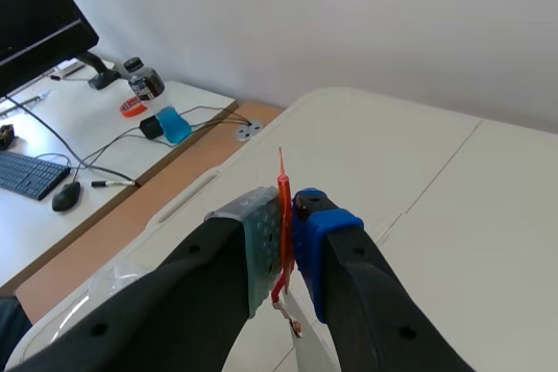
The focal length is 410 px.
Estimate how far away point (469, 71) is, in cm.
61.7
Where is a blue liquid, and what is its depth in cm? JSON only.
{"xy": [177, 129], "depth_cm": 105.2}
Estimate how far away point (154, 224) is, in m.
0.512
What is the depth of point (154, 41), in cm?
126.6
